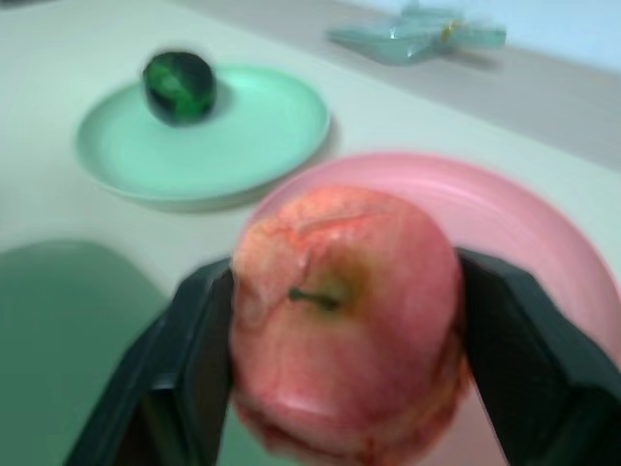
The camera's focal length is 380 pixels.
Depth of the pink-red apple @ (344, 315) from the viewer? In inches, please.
3.1 in
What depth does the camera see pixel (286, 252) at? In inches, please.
3.4 in
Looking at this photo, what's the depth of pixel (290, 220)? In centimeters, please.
9.5 cm
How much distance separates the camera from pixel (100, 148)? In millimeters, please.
305 mm
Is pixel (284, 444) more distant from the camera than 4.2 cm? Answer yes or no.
yes
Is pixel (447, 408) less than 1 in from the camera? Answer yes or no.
no
